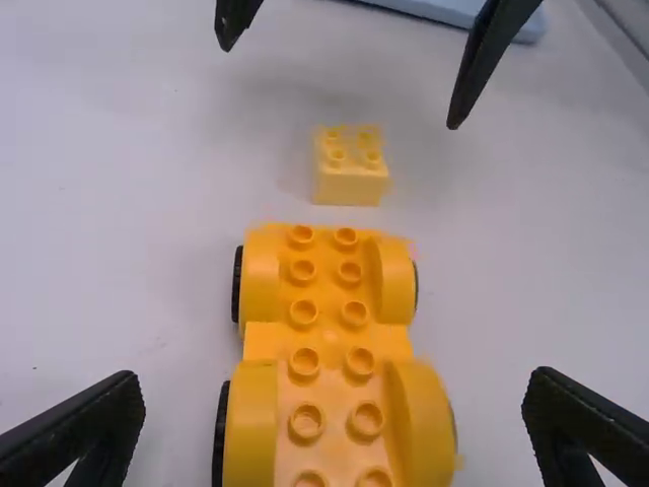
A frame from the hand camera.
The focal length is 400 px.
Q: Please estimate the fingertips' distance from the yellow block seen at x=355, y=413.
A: ~12 mm
